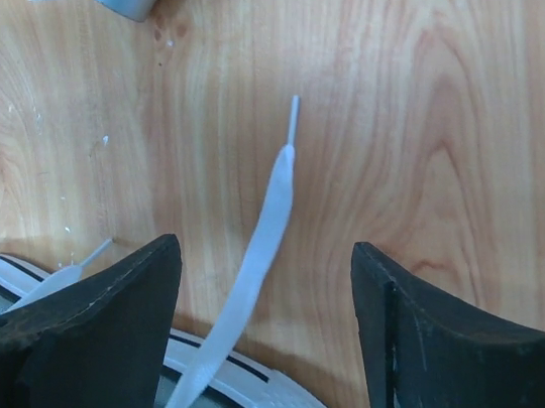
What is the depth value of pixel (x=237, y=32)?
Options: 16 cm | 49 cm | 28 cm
16 cm
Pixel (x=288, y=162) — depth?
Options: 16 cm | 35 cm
16 cm
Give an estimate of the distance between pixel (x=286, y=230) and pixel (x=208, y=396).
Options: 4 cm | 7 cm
7 cm
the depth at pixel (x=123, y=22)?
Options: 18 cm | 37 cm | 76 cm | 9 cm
18 cm
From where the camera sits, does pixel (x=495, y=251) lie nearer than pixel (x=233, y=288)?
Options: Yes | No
Yes
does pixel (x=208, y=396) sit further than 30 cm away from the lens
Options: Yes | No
No
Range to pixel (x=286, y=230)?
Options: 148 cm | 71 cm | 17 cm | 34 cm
17 cm
